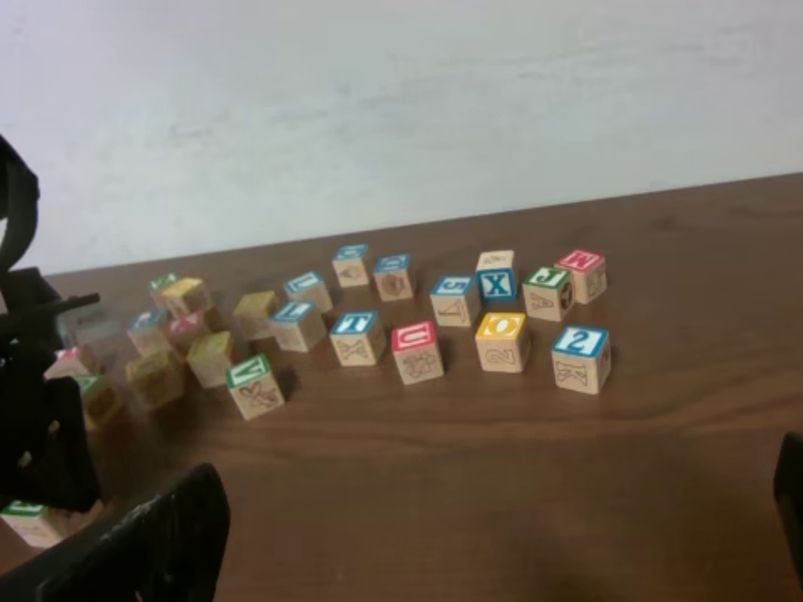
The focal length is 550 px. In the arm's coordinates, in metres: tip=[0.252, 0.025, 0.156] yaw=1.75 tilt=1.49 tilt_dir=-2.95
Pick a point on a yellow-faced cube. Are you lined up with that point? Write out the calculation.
Yellow-faced cube: at (256, 308)
Going straight down, the gripper lands: below the image
Gap right in the image ≈ -0.220 m
Gap up in the image ≈ 0.336 m
Image right, in the arm's axes = (cos(yaw), sin(yaw)) = (cos(1.75), sin(1.75)) = (-0.178, 0.984)
Image up, in the arm's axes = (-sin(yaw), cos(yaw)) = (-0.984, -0.178)
Move = gap right · image right + gap up · image up = -0.220 · (-0.178, 0.984) + 0.336 · (-0.984, -0.178) = (-0.291, -0.276) m
Target = tip + move = (0.252, 0.025) + (-0.291, -0.276) = (-0.039, -0.251) m
Distance to move = √((-0.291)² + (-0.276)²) = 0.401 m
Lined up (within 0.02 m)? 0.401 ≥ 0.02, so no
